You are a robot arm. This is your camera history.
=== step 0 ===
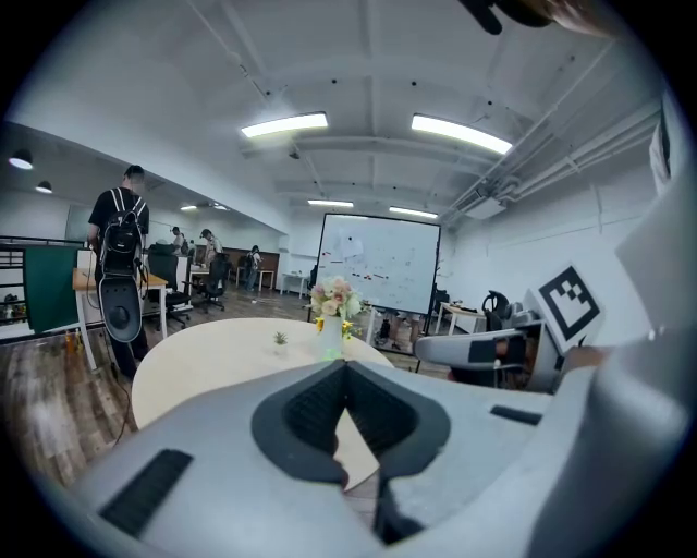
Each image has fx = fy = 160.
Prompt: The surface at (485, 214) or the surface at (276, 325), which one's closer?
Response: That's the surface at (276, 325).

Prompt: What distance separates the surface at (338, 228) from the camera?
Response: Roughly 1.62 m.

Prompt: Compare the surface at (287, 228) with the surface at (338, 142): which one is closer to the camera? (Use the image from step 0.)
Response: The surface at (338, 142) is closer.

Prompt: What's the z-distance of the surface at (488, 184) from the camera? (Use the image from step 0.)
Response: 2.16 m from the camera.

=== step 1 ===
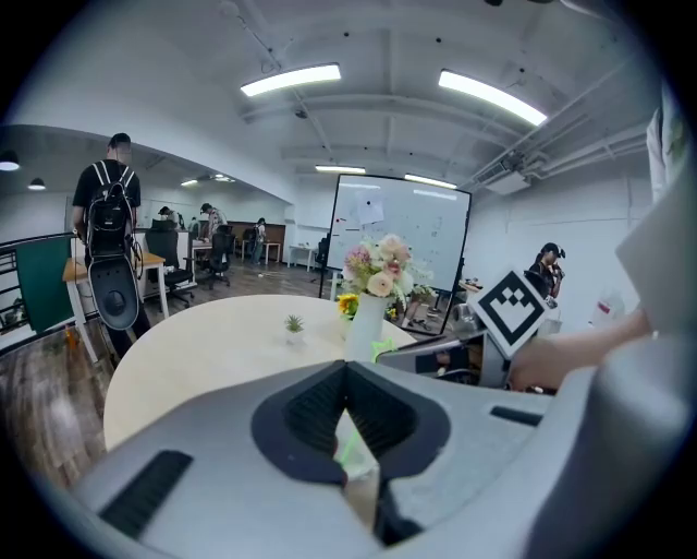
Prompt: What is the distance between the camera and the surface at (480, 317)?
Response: The depth is 0.13 m.

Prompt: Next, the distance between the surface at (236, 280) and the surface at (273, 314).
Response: They're about 2.81 m apart.

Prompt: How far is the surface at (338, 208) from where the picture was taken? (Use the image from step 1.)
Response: It's about 1.40 m away.

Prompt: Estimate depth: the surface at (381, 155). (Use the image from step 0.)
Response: Approximately 2.55 m.

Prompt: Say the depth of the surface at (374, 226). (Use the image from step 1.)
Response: Around 1.34 m.

